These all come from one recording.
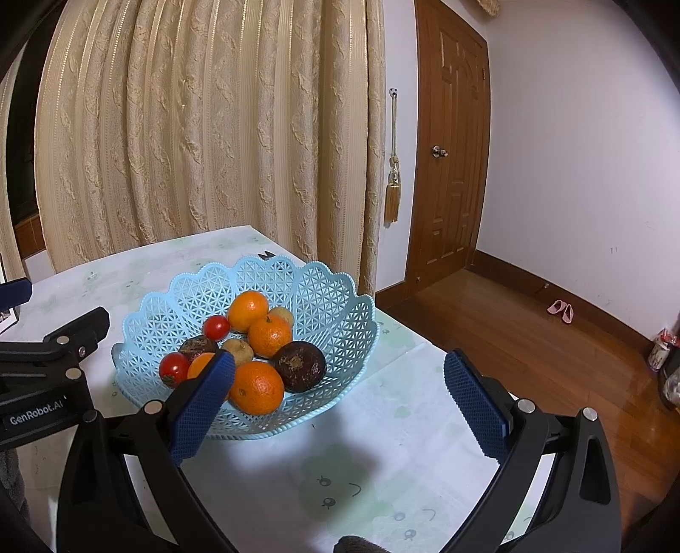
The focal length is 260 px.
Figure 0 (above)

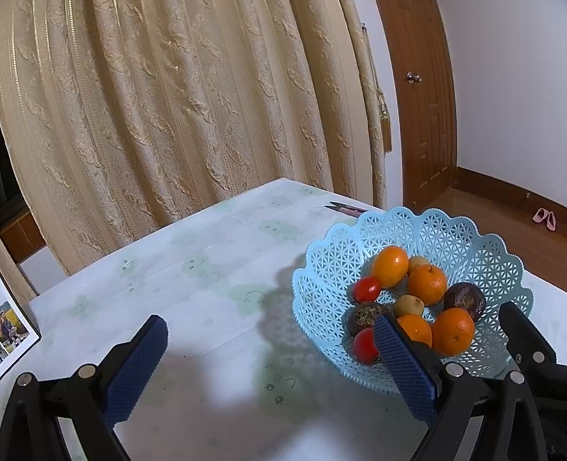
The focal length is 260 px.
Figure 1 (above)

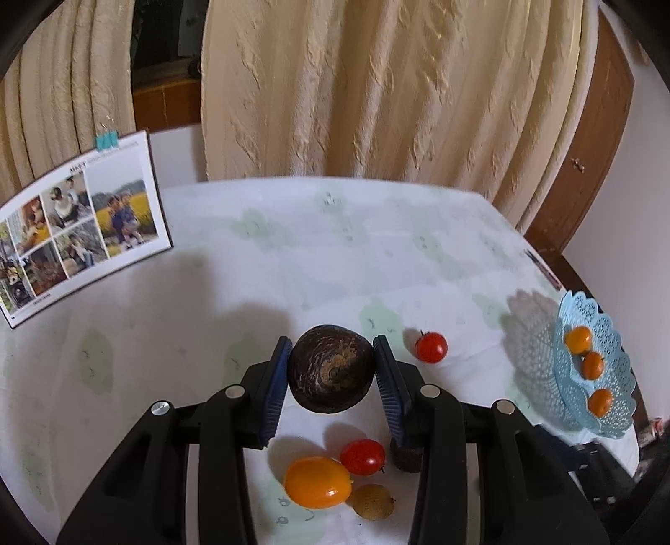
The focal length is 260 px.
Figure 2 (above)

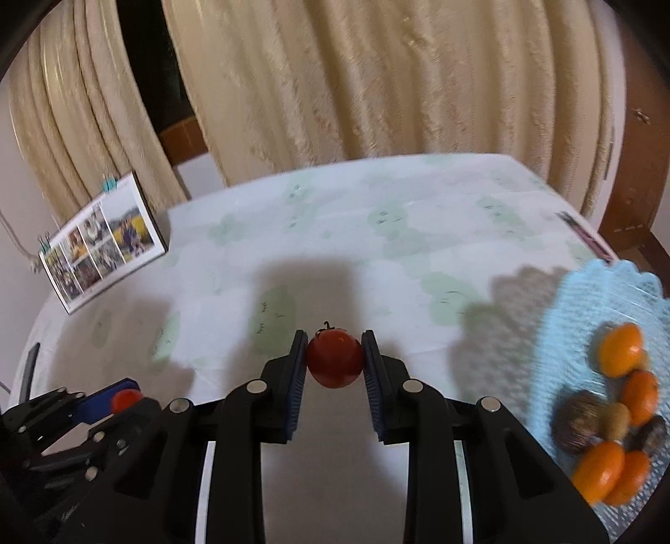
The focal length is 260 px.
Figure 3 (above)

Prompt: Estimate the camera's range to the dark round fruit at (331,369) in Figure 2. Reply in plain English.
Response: Around 11 centimetres.

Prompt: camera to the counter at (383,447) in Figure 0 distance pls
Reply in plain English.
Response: The camera is 15 centimetres from the counter at (383,447) in Figure 0.

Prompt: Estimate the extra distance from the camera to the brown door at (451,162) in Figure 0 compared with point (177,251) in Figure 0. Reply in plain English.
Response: Close to 103 centimetres.

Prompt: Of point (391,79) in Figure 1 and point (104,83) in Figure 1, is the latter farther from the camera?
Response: no

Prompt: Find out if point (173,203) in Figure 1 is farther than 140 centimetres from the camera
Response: no

